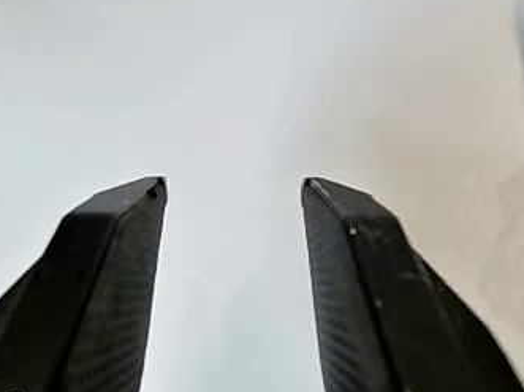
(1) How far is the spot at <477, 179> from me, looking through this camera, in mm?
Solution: About 94 millimetres.
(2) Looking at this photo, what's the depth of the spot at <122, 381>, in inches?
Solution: It's about 2.8 inches away.
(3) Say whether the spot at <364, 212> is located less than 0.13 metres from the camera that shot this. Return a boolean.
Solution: true
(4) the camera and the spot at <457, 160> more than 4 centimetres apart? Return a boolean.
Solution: true
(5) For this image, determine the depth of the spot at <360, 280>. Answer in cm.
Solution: Close to 6.5 centimetres.
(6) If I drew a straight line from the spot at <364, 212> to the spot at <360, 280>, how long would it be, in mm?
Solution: About 17 millimetres.
